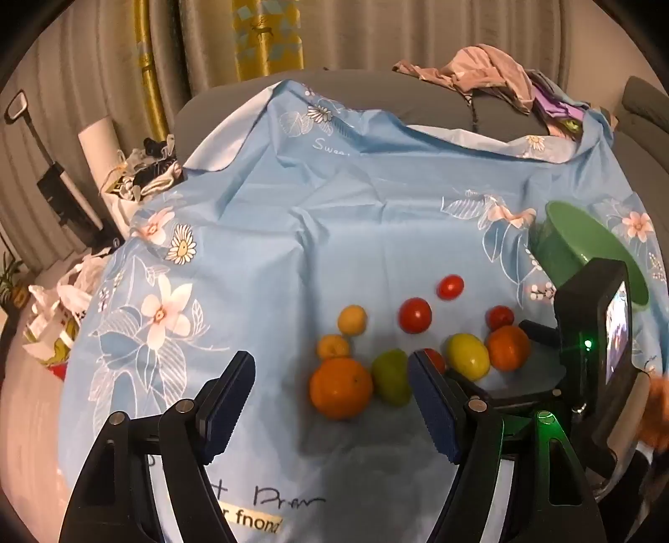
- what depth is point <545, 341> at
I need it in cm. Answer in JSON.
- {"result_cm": 17.0}
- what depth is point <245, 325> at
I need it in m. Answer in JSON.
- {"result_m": 0.235}
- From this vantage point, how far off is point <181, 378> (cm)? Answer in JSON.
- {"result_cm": 19.4}
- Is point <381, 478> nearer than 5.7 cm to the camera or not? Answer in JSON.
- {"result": false}
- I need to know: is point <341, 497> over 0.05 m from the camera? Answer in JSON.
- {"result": true}
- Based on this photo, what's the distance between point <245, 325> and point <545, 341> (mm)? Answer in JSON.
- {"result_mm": 282}
